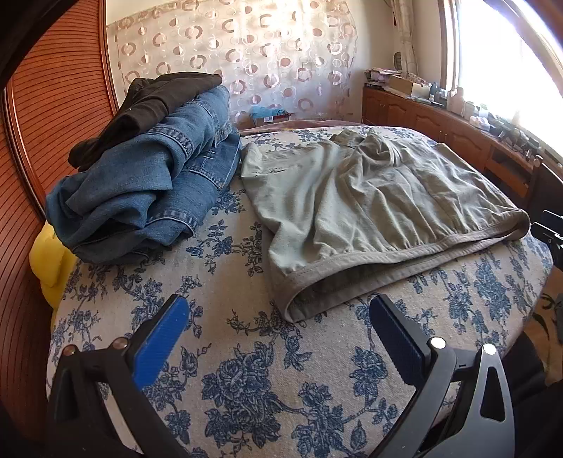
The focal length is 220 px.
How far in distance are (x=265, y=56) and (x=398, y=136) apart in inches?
70.33

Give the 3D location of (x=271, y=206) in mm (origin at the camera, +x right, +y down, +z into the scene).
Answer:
(-9, -27, 208)

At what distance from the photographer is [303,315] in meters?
0.14

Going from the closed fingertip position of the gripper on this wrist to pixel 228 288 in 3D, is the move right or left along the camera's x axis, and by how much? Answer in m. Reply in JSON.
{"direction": "left", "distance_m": 0.039}

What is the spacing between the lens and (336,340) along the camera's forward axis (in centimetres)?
12.2

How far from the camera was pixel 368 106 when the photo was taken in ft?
5.96

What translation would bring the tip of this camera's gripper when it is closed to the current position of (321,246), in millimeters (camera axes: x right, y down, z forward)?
(29, -26, 21)

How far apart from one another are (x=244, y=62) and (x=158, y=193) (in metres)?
1.99

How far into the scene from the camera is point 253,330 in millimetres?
131

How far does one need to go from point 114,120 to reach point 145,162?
0.05 meters

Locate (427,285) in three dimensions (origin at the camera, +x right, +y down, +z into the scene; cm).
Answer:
(11.8, 4.1, 14.2)

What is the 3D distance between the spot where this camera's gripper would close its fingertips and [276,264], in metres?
0.02

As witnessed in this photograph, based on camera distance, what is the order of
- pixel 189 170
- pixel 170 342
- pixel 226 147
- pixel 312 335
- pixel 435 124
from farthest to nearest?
1. pixel 435 124
2. pixel 226 147
3. pixel 189 170
4. pixel 312 335
5. pixel 170 342

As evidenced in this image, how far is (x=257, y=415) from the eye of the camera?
0.295 feet

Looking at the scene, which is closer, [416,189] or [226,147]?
[416,189]

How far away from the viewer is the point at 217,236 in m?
0.20

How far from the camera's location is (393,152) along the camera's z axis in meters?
0.27

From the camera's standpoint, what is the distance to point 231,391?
3.98 inches

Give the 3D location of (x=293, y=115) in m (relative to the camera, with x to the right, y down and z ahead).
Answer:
(0.125, -1.154, 1.875)

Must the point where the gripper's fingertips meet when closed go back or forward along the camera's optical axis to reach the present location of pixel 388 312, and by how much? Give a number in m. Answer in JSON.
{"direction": "back", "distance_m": 0.046}

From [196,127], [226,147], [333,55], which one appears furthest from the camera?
[333,55]

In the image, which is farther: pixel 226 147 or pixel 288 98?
pixel 288 98

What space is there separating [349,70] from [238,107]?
46.24 inches

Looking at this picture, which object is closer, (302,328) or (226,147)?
(302,328)

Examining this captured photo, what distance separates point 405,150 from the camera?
0.958 feet

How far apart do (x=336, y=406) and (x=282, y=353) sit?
4.8 cm

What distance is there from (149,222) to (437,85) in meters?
2.20
